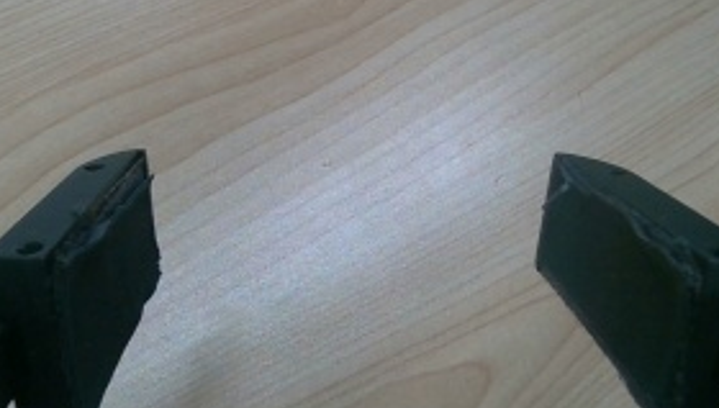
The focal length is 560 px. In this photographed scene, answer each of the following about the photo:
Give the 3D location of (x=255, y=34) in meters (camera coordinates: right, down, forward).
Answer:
(-0.037, -0.059, 0.191)

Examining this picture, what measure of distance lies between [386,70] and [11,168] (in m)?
0.123

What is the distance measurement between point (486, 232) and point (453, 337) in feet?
0.114

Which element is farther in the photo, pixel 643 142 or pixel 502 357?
pixel 643 142

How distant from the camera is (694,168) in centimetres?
19.7

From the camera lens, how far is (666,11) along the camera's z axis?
0.749ft

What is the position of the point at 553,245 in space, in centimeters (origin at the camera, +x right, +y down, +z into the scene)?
(3.5, 0.7, 10.5)

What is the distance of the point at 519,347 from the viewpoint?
6.27 inches

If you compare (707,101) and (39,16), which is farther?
(707,101)

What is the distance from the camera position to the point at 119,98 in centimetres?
17.2

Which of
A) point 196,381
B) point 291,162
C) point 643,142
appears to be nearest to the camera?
point 196,381

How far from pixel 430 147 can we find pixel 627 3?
0.111 meters

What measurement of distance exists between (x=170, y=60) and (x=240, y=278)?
0.262ft

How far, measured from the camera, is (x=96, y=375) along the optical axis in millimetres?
81

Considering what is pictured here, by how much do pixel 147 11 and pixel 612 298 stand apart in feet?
0.561

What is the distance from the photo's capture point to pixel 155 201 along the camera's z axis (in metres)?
0.160

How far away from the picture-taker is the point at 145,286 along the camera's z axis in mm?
105

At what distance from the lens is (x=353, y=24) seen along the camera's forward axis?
0.656 feet

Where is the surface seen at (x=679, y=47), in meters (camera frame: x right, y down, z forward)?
(0.121, -0.060, 0.221)

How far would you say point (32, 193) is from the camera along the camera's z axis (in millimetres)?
154

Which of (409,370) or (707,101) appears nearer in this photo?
(409,370)

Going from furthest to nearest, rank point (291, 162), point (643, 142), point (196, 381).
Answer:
point (643, 142) > point (291, 162) > point (196, 381)
